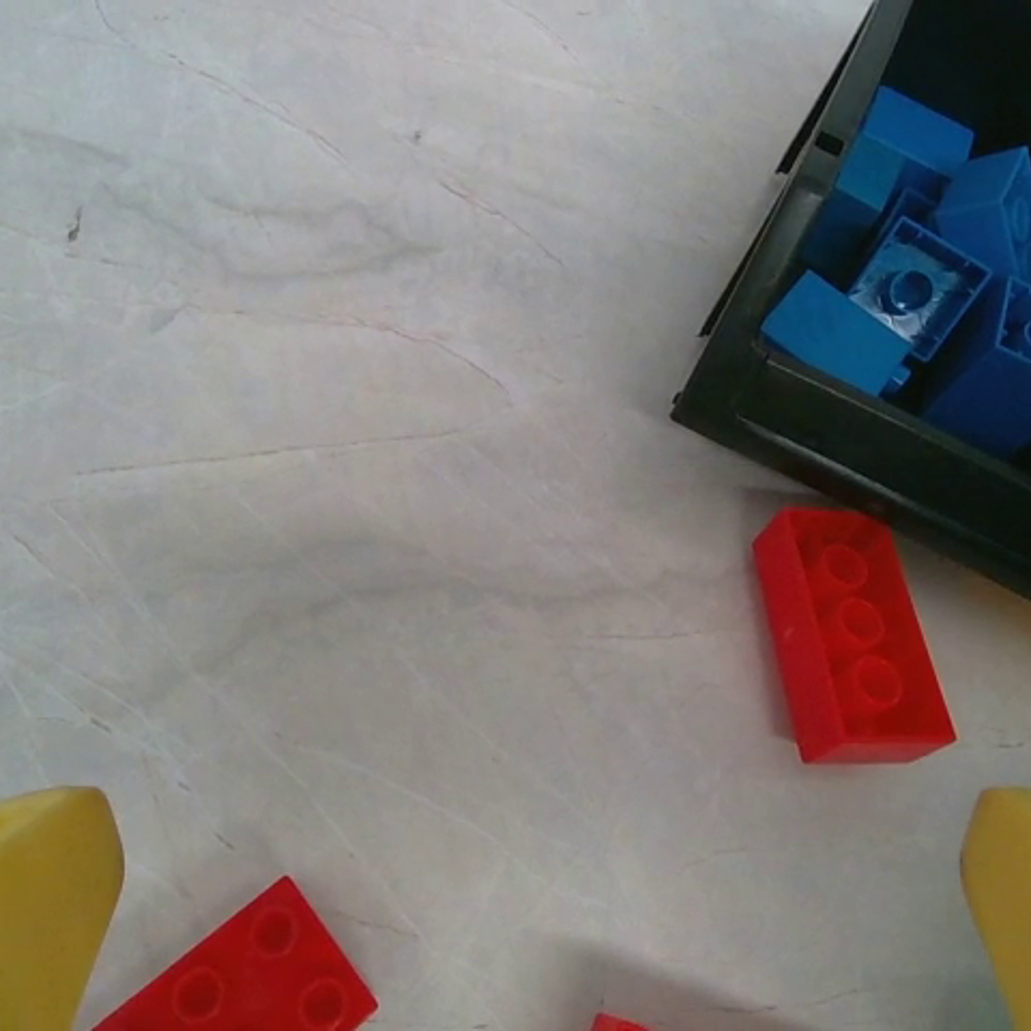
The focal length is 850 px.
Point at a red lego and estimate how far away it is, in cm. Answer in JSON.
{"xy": [860, 681], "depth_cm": 20.7}
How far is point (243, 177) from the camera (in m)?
0.267
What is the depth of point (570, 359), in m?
0.262
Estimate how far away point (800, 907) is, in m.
0.204
